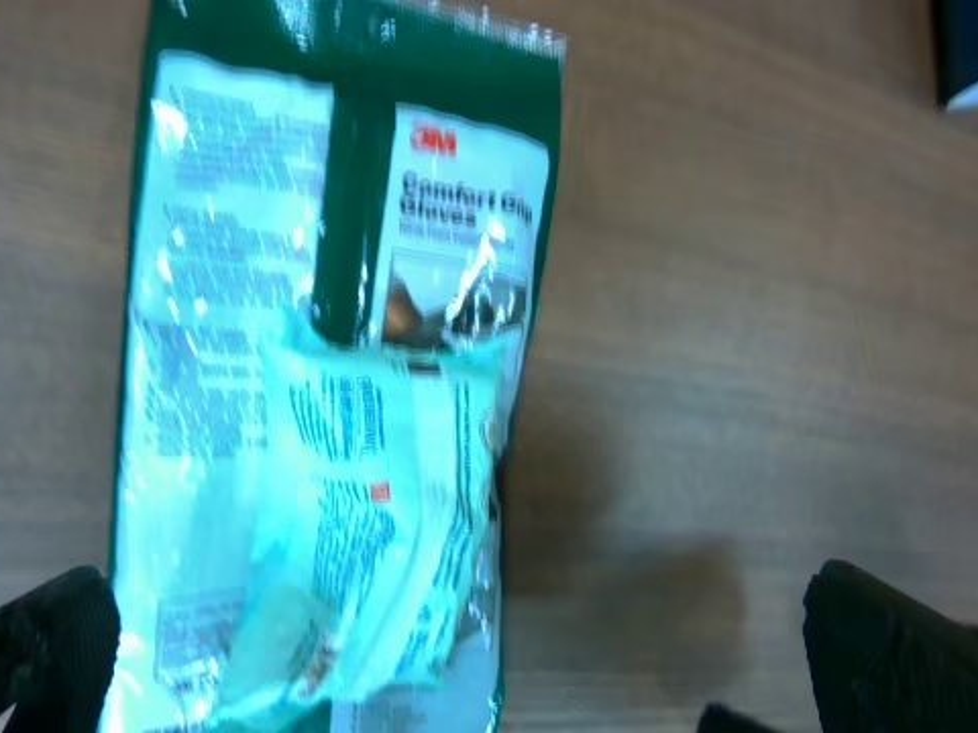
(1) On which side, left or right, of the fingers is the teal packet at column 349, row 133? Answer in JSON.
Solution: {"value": "left"}
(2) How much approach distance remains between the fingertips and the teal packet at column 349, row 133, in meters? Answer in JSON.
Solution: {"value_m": 0.148}
